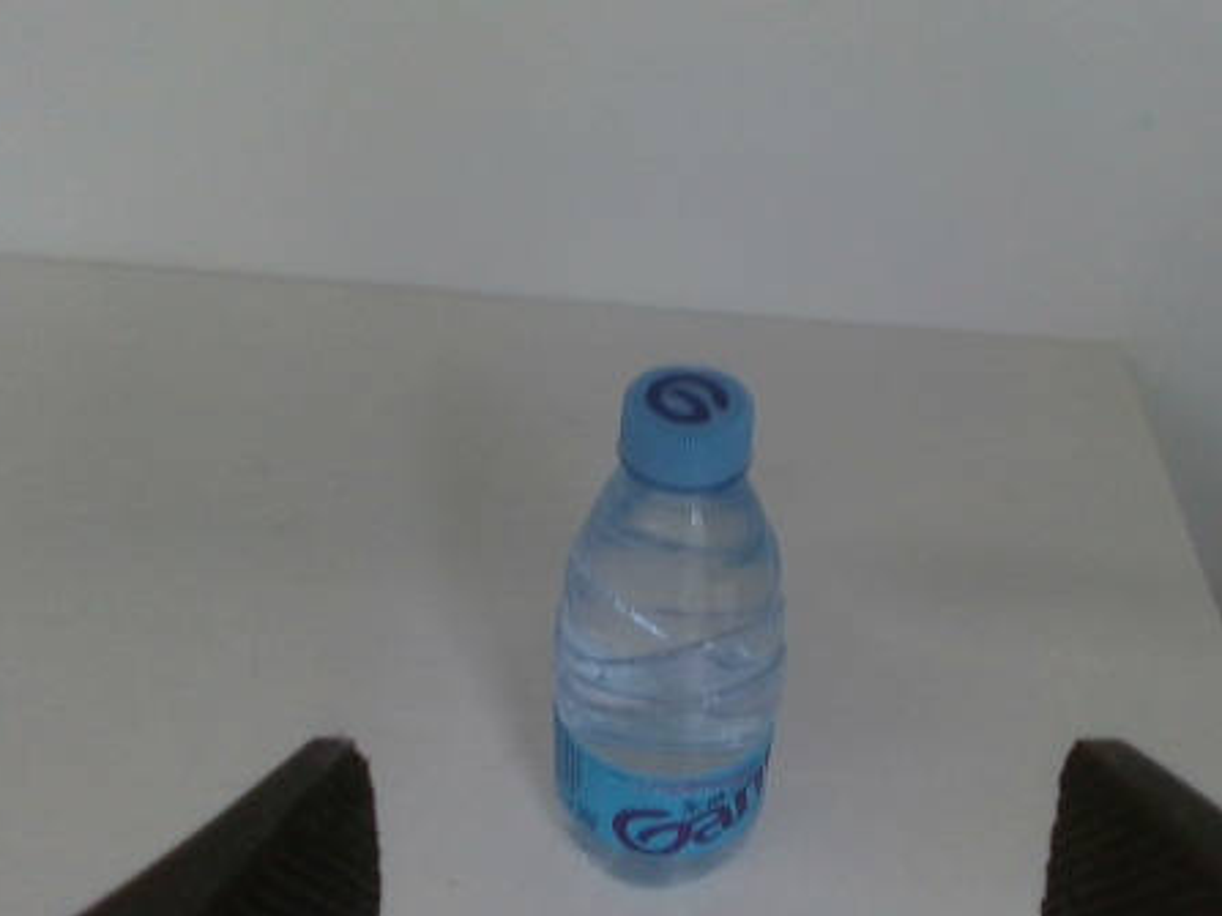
Out of the bottle and the blue cap at (690, 406), which is the smaller object in actual size?
1. the bottle
2. the blue cap
Answer:
2
The bottle stays where it is. Does the blue cap at (690, 406) need to move up or down in the image to get there?
1. down
2. up
Answer:
1
